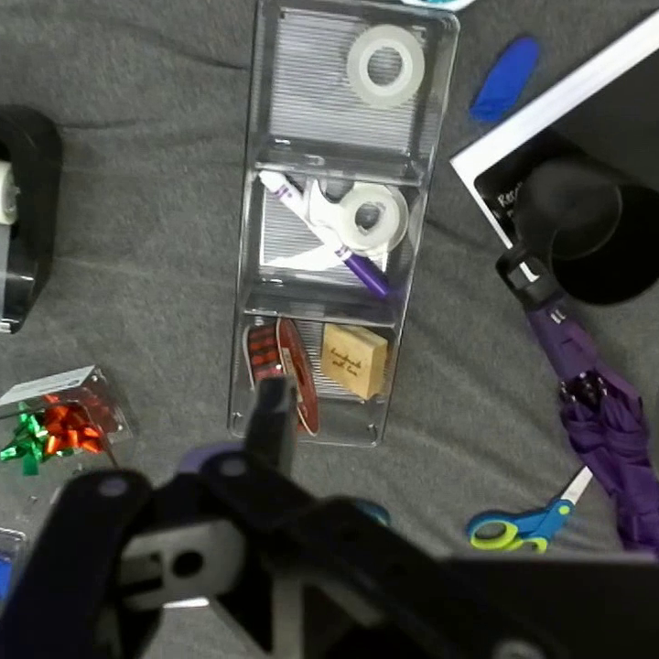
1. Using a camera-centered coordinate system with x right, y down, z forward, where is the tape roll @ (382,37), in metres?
(0.016, -0.203, 0.463)
